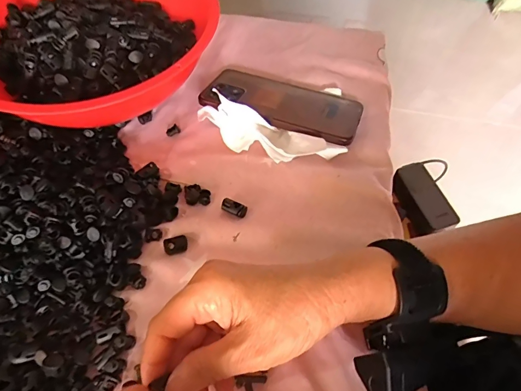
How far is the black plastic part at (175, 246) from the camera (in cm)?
31.8
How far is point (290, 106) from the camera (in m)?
0.39
